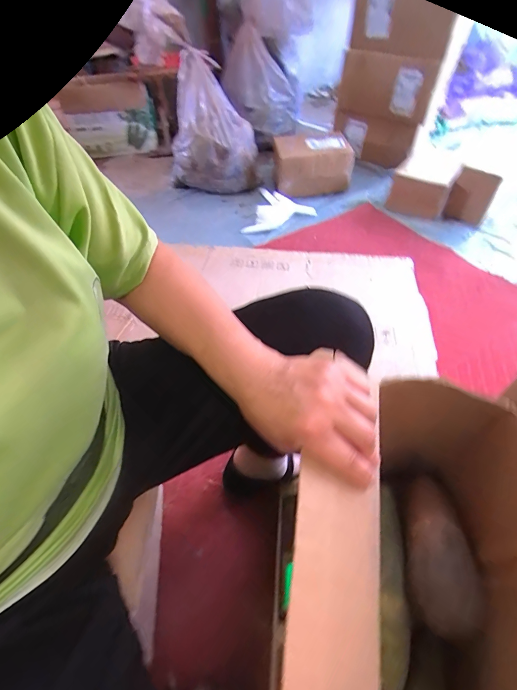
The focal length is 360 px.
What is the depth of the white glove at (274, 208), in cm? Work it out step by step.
Endpoints: (241, 232), (316, 212)
Real size ~ 27.6 cm
Size in the image = sqrt((316 - 241)**2 + (232 - 212)**2) = 78 px
Depth = focal length * real size / size in the image = 360 * 27.6 / 78 = 127.4 cm
